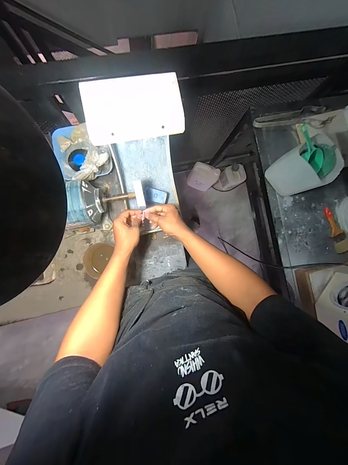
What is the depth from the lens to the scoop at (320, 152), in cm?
58.6
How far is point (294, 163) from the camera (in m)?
0.583
